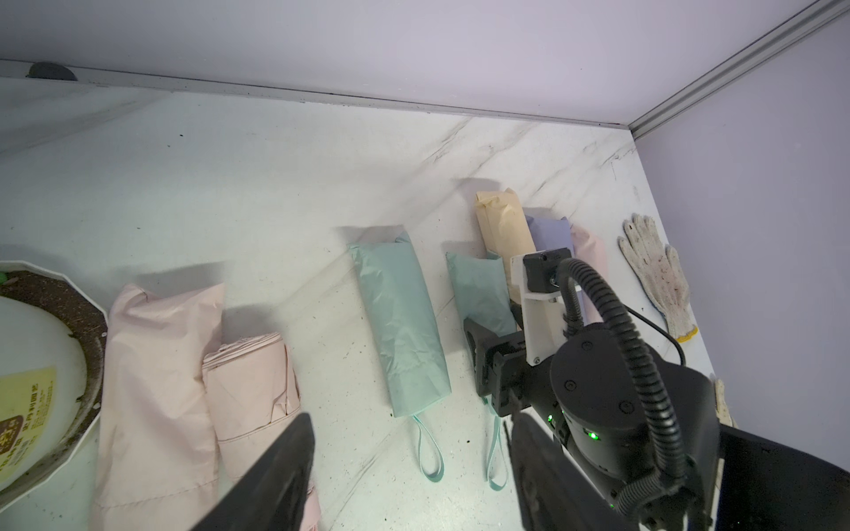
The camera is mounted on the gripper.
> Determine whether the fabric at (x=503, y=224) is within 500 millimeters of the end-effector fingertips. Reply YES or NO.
YES
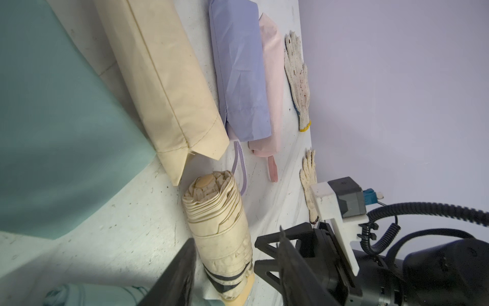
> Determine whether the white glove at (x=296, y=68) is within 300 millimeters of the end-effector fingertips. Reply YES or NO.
NO
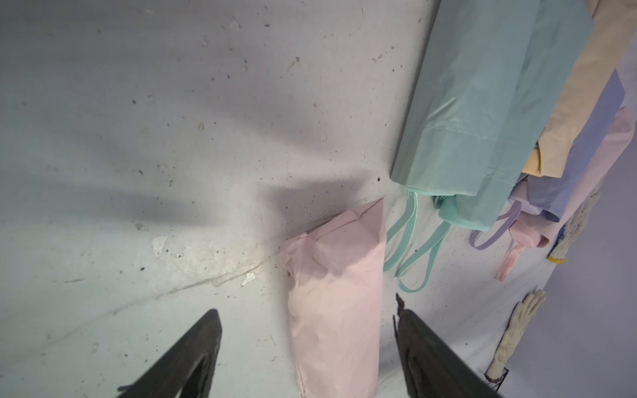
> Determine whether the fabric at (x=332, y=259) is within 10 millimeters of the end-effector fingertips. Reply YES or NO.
NO
